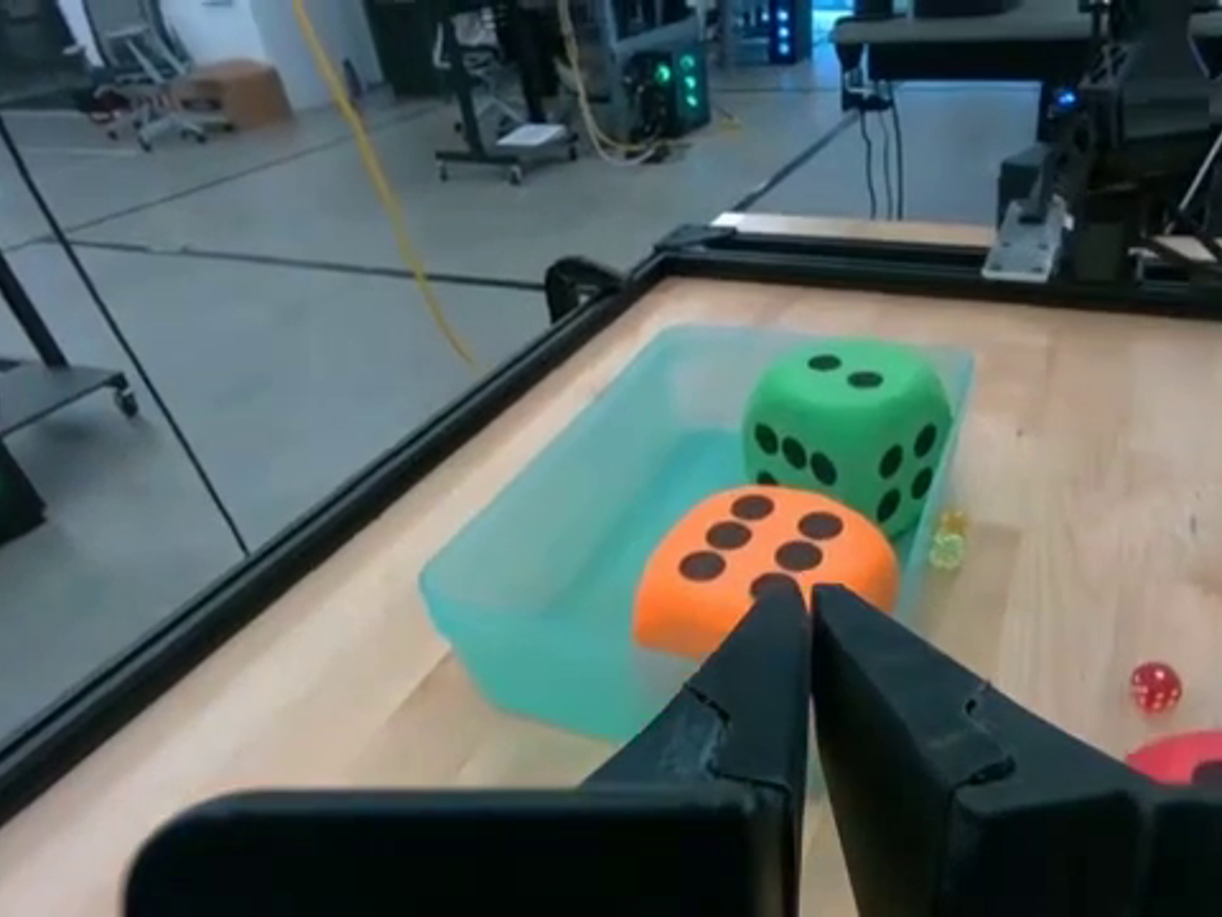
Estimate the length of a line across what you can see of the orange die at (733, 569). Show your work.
Actual size ~ 9.4 cm
Opposite edges: (635, 594), (879, 532)
Size in pixels = sqrt((879 - 635)**2 + (594 - 532)**2) = 252 px
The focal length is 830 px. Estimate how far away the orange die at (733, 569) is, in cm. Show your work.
Depth = focal length * actual size / size in pixels = 830 * 9.4 / 252 = 31.0 cm
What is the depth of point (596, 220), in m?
3.57
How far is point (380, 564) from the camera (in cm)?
44.8
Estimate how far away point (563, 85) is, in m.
4.49
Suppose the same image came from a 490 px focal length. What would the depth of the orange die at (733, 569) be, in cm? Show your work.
Depth = focal length * actual size / size in pixels = 490 * 9.4 / 252 = 18.3 cm
